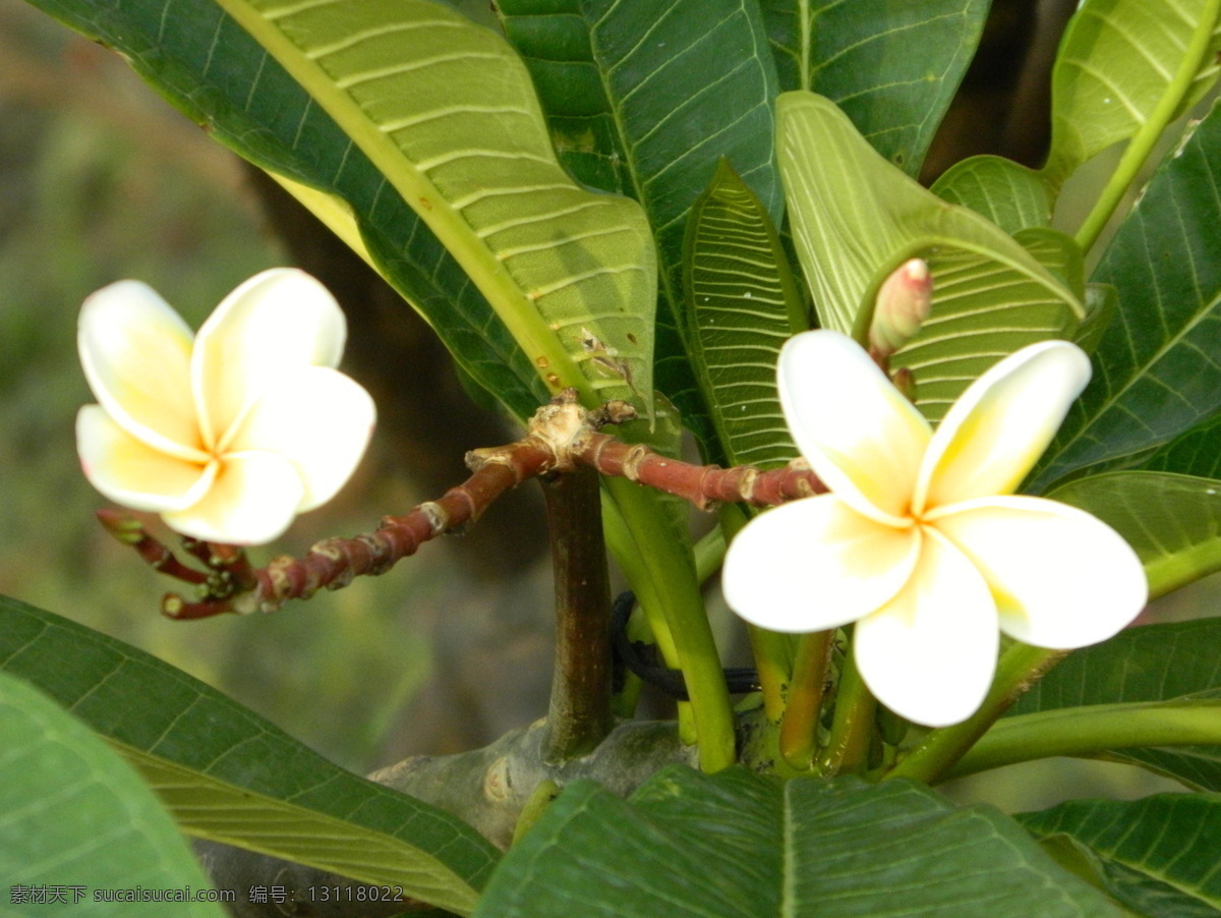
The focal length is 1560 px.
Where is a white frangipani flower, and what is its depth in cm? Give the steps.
Position in the image: (929, 528)
Opposite edges: (782, 404), (1123, 624)
Size in the image = sqrt((1123 - 782)^2 + (624 - 404)^2) = 406 px
Physical size: about 5.7 cm
Depth = focal length * physical size / size in the image = 1560 * 5.7 / 406 = 21.9 cm
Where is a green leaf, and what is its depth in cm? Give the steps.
Position in the image: (897, 230)
Opposite edges: (777, 112), (1018, 349)
Size in the image = sqrt((1018 - 777)^2 + (349 - 112)^2) = 338 px
Physical size: about 5.7 cm
Depth = focal length * physical size / size in the image = 1560 * 5.7 / 338 = 26.3 cm
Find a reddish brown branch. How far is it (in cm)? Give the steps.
Position in the image: (456, 510)
Opposite edges: (158, 569), (802, 461)
Size in the image = sqrt((802 - 158)^2 + (569 - 461)^2) = 653 px
Physical size: about 10.3 cm
Depth = focal length * physical size / size in the image = 1560 * 10.3 / 653 = 24.6 cm
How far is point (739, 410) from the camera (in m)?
0.345
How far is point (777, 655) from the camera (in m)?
0.355
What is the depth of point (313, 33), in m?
0.270
